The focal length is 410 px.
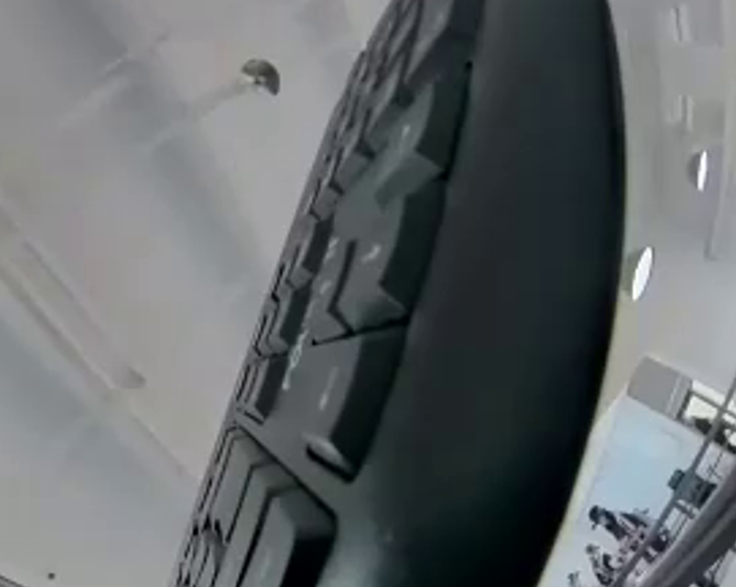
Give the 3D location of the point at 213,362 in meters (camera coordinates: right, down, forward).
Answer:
(-1.108, 0.473, 2.842)

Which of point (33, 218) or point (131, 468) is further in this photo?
point (131, 468)

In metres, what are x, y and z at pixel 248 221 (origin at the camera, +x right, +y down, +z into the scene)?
(-0.792, -0.521, 2.855)

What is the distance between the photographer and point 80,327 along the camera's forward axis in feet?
6.907

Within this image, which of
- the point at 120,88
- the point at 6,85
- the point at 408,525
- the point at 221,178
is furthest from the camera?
the point at 221,178

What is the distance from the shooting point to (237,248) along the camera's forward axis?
9.293ft

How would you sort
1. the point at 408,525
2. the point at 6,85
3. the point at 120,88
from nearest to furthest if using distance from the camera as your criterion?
the point at 408,525
the point at 6,85
the point at 120,88

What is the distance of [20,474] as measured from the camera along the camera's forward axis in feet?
5.968

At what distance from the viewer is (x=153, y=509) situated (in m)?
2.599

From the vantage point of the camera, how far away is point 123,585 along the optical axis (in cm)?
248.4

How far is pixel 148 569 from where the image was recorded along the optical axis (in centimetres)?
263.2

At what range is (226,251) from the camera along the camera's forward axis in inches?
109.26

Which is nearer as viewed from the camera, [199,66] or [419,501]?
[419,501]

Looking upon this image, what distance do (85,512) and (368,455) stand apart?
327.5cm

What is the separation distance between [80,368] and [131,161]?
51.43 inches

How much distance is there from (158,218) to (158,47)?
1.050 meters

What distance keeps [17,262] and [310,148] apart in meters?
2.123

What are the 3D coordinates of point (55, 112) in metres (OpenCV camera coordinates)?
(-1.585, -1.137, 1.887)

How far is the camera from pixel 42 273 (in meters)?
1.901

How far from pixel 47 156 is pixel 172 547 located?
315.9cm

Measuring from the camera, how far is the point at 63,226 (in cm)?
199.0

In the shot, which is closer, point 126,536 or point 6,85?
point 6,85

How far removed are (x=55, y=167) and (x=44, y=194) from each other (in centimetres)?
16.8
